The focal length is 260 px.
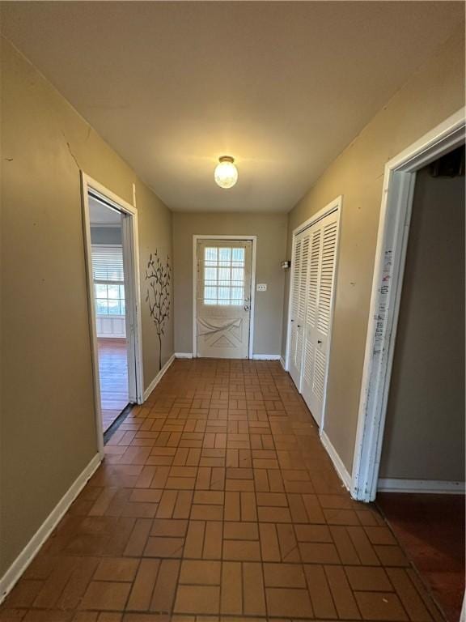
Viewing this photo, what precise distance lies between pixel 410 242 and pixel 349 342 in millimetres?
746

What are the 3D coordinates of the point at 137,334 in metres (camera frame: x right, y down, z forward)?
(-1.03, 0.25, 2.74)

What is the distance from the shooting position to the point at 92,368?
1858 mm

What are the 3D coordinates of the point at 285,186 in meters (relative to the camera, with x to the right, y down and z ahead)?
(0.57, -1.36, 2.81)

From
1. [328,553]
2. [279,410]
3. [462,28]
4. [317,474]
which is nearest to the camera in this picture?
[462,28]

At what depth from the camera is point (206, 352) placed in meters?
4.41

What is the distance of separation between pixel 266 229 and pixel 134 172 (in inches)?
86.0

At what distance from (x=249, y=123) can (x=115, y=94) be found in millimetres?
786

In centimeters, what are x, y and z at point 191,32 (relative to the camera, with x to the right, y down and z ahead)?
(-17, -111, 102)

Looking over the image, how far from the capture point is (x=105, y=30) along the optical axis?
1022 millimetres

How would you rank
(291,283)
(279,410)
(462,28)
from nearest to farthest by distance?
1. (462,28)
2. (279,410)
3. (291,283)

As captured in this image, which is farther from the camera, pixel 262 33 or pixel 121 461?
pixel 121 461

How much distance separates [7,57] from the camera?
1.10m

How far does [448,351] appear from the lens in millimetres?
1545

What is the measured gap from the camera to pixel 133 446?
216 centimetres

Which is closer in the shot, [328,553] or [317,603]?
[317,603]

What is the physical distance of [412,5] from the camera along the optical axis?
902 mm

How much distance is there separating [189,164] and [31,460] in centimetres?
235

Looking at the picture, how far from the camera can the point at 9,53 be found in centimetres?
110

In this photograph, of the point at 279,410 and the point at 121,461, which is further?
the point at 279,410

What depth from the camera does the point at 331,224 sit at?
2260 mm

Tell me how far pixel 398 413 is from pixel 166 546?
1.56 meters

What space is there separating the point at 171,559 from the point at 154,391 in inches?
77.6
